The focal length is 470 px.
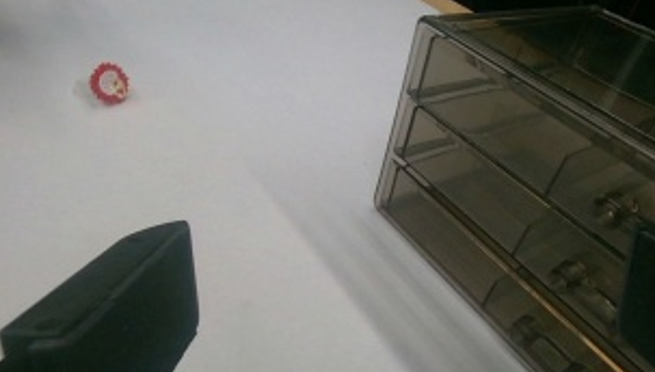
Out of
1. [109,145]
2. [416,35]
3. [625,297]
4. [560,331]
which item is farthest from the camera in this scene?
[109,145]

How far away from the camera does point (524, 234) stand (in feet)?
0.584

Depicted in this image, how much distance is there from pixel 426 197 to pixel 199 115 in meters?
0.160

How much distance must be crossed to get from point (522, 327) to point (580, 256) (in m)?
0.041

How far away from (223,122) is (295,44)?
0.449ft

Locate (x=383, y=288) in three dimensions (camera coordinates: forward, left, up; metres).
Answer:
(0.214, -0.026, -0.048)

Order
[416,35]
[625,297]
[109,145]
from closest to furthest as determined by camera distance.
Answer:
[625,297]
[416,35]
[109,145]

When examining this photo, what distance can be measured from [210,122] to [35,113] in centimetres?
9.9

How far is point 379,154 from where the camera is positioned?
0.972 ft

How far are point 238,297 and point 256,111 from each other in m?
0.151

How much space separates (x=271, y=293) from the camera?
0.205 metres

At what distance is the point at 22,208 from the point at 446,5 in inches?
18.98

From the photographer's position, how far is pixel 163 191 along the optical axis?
24.7cm

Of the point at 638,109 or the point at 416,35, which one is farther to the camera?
the point at 638,109

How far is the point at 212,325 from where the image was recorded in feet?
0.620

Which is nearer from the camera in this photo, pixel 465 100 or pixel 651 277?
pixel 651 277

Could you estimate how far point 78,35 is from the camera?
14.49 inches

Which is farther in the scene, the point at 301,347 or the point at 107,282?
the point at 301,347

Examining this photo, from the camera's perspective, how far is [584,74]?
259 millimetres

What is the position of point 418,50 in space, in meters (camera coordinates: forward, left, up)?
(0.200, -0.039, 0.057)

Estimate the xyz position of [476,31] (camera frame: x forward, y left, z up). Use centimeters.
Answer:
(20.3, -6.5, 6.7)

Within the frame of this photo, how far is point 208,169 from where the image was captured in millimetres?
264

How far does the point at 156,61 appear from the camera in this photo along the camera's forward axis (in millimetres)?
352
